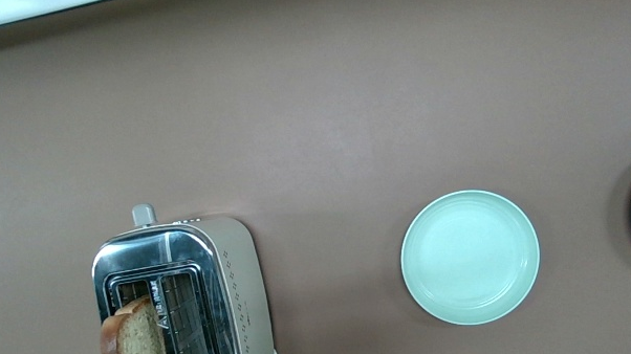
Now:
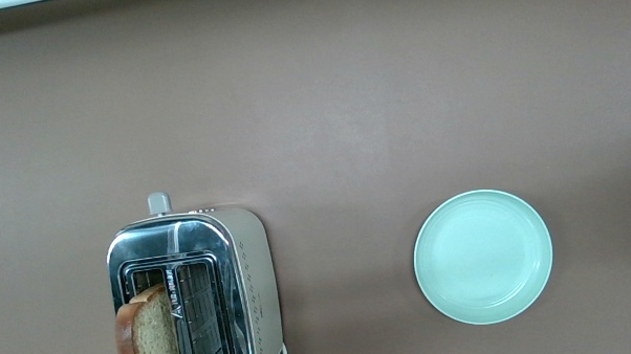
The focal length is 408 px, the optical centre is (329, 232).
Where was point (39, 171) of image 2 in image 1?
[27, 186]
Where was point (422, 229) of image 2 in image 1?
[408, 232]
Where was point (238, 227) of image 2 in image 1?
[222, 236]
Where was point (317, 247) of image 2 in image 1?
[304, 253]
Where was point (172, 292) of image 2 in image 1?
[157, 303]
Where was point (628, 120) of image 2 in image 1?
[609, 117]
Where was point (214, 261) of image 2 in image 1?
[198, 271]
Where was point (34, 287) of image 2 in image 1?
[25, 302]
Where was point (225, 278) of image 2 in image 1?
[210, 287]
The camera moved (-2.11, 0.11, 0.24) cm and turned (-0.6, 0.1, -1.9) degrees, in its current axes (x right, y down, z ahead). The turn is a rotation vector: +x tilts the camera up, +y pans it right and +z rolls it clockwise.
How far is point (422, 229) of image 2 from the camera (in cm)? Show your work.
In image 1: (408, 232)
Lens distortion: small
Without the rotation = (408, 232) rotated by (0.6, -0.1, 1.9) degrees = (407, 230)
Shift in x = 407 - 422 = -15 px
Pixels from centre = 407 - 329 = 78 px
Depth = (focal length * move right - pixels from centre * move ahead) / shift = (408 * (-2.11) - 78 * 0.24) / (-15) = (-860.88 - 18.72) / (-15) = -879.6 / (-15) = 58.6 cm
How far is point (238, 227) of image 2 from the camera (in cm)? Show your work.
In image 1: (222, 236)
Lens distortion: small
Without the rotation = (222, 236) rotated by (0.6, -0.1, 1.9) degrees = (221, 228)
Shift in x = 221 - 238 = -17 px
Pixels from centre = 221 - 329 = -108 px
Depth = (focal length * move right - pixels from centre * move ahead) / shift = (408 * (-2.11) - (-108) * 0.24) / (-17) = (-860.88 - (-25.92)) / (-17) = -834.96 / (-17) = 49.1 cm
